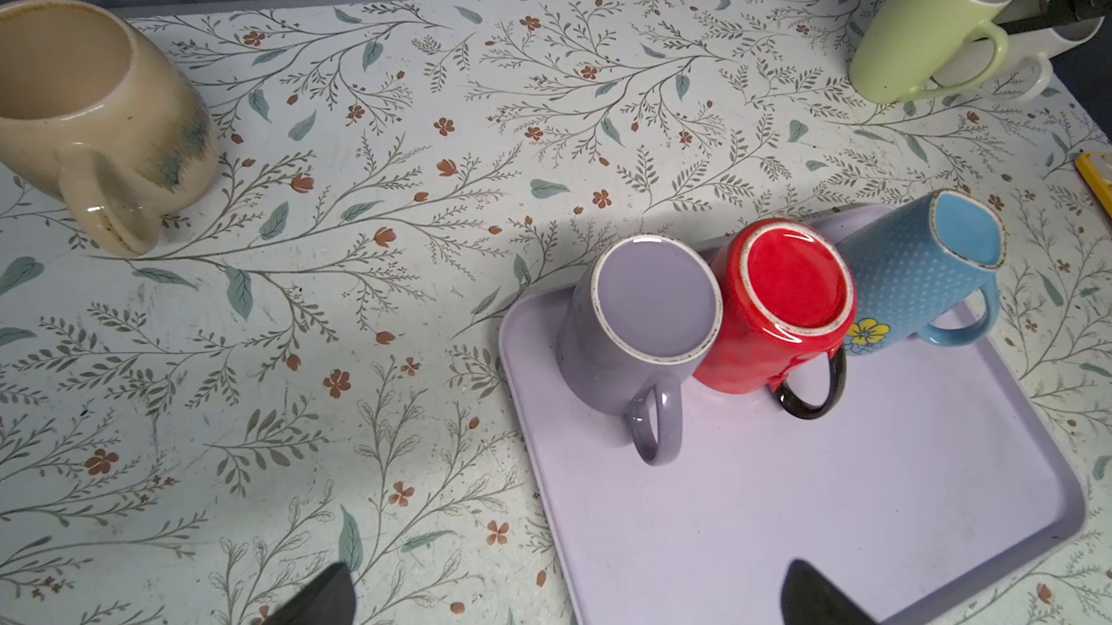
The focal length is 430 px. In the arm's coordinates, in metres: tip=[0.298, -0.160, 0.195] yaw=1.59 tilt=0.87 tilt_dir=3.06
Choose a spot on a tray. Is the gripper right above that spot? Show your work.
Tray: pixel (923, 490)
Going straight down, the gripper lands at: (527, 556)
Error right in the picture ≈ 0.282 m
Error up in the picture ≈ 0.036 m
Picture right, in the arm's axes = (cos(yaw), sin(yaw)) = (cos(1.59), sin(1.59)) = (-0.019, 1.000)
Picture up, in the arm's axes = (-sin(yaw), cos(yaw)) = (-1.000, -0.019)
Move = error right × picture right + error up × picture up = 0.282 × (-0.019, 1.000) + 0.036 × (-1.000, -0.019) = (-0.041, 0.281) m
New position = tip + move = (0.298, -0.160) + (-0.041, 0.281) = (0.257, 0.121) m
Distance to move = √((-0.041)² + 0.281²) = 0.284 m
Lined up (within 0.02 m)? 0.284 ≥ 0.02, so no
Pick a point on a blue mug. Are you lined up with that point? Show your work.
Blue mug: pixel (923, 255)
Going straight down, the gripper lands at: (527, 556)
Error right in the picture ≈ 0.227 m
Error up in the picture ≈ 0.152 m
Picture right, in the arm's axes = (cos(yaw), sin(yaw)) = (cos(1.59), sin(1.59)) = (-0.019, 1.000)
Picture up, in the arm's axes = (-sin(yaw), cos(yaw)) = (-1.000, -0.019)
Move = error right × picture right + error up × picture up = 0.227 × (-0.019, 1.000) + 0.152 × (-1.000, -0.019) = (-0.156, 0.224) m
New position = tip + move = (0.298, -0.160) + (-0.156, 0.224) = (0.142, 0.064) m
Distance to move = √((-0.156)² + 0.224²) = 0.273 m
Lined up (within 0.02 m)? 0.273 ≥ 0.02, so no
